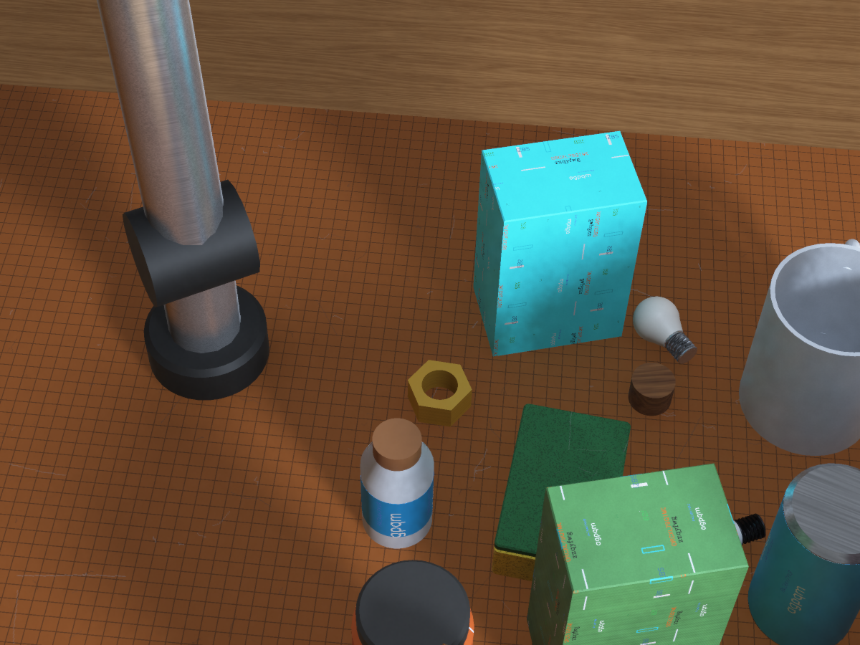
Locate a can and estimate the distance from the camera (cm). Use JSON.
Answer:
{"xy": [811, 560], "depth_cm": 87.5}

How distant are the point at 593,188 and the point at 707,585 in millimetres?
287

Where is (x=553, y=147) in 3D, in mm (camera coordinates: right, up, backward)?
(81, 115, -1017)

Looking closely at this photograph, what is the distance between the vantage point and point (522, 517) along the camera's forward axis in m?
0.97

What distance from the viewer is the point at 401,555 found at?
39.25 inches

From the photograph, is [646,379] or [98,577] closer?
[98,577]

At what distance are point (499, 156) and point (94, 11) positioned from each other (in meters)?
1.54

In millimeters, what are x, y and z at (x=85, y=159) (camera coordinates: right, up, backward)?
(-267, 127, -1202)

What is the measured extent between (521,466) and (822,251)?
0.24m

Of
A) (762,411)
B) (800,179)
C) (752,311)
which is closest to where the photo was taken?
(762,411)

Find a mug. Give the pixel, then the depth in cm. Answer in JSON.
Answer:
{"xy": [800, 373], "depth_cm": 98.4}

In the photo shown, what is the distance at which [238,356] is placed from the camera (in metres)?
1.05

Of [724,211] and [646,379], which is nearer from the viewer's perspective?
[646,379]

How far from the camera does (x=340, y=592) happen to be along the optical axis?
0.98 meters

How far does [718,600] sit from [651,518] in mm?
61

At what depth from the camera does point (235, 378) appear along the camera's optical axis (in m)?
1.05

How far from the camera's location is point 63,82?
7.540 feet

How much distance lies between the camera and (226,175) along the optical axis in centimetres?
119.4

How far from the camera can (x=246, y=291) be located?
3.560 feet
